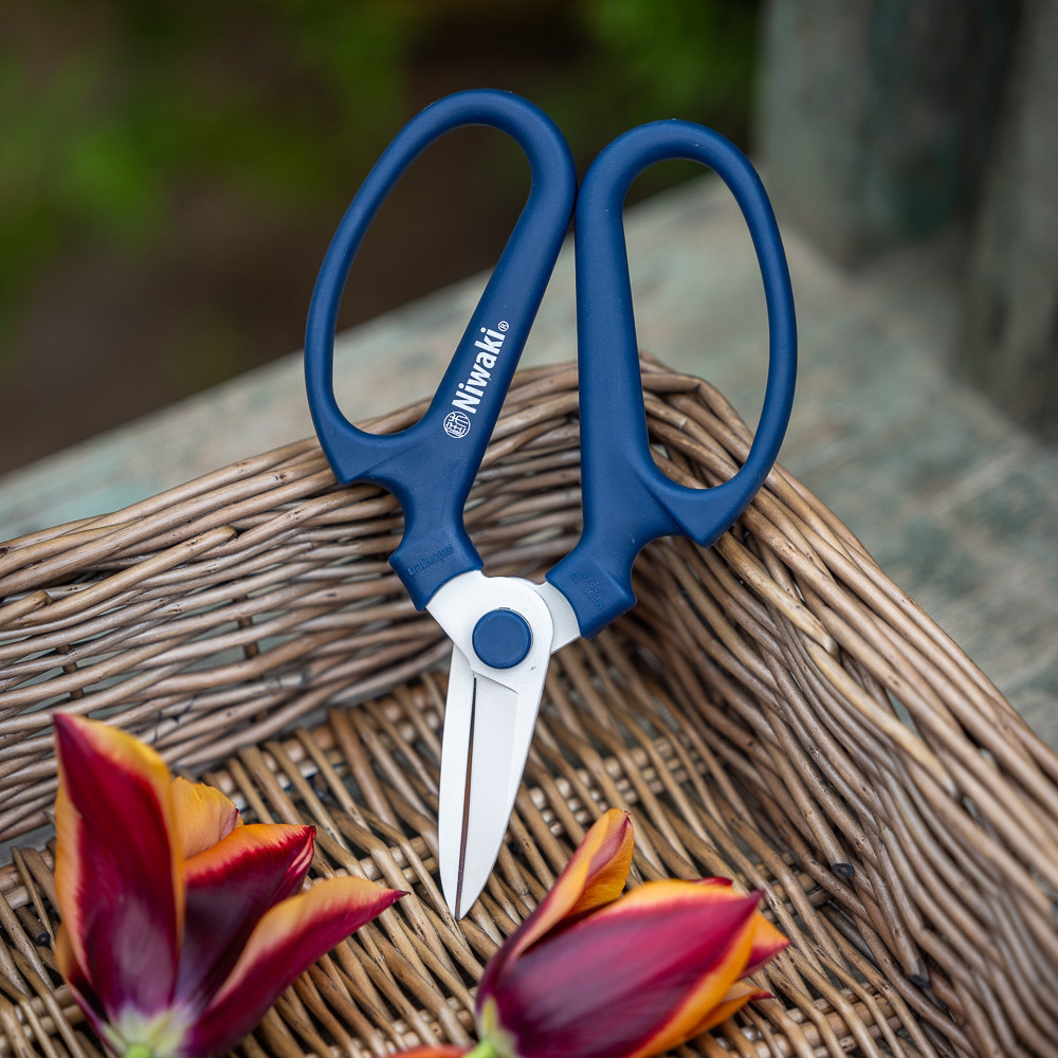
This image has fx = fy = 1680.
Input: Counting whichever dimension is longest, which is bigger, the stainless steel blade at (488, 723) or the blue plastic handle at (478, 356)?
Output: blue plastic handle
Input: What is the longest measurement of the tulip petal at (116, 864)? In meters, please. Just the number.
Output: 0.053
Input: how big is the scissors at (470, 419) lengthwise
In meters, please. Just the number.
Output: 0.169
